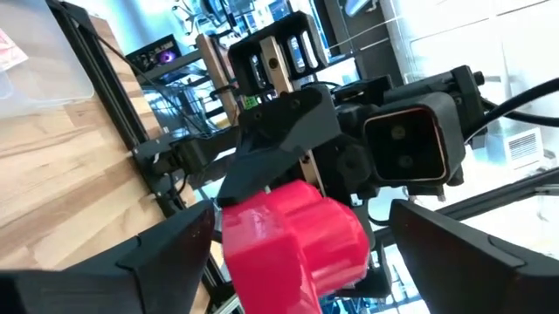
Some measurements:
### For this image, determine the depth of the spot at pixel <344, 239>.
3.2 inches.

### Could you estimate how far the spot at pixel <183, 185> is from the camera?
28.7 inches.

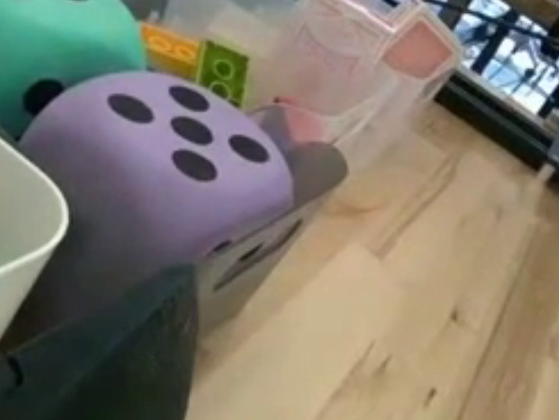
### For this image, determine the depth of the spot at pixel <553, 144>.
28.2 inches.

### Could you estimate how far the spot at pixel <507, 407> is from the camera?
14.8 inches.

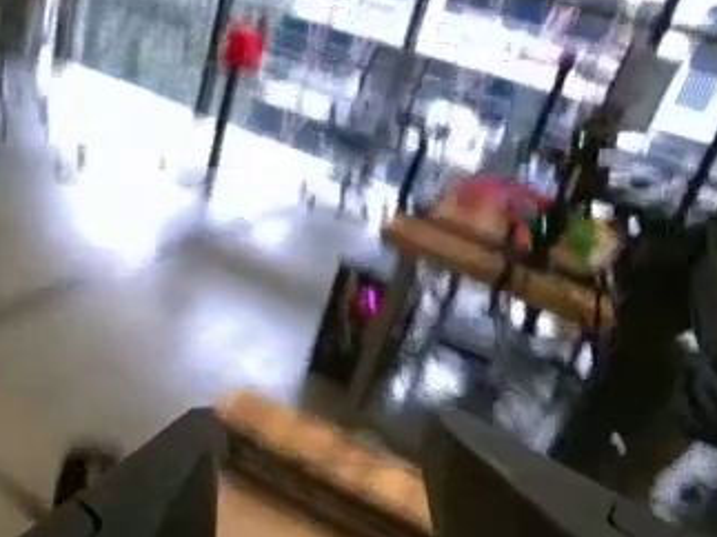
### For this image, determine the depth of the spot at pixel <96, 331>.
107.0 inches.

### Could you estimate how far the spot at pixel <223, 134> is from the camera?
201.1 inches.

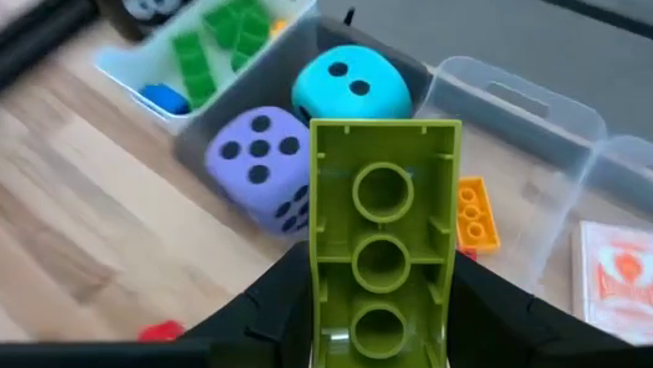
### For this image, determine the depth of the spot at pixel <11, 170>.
17.1 inches.

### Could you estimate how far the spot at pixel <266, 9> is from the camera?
18.2 inches.

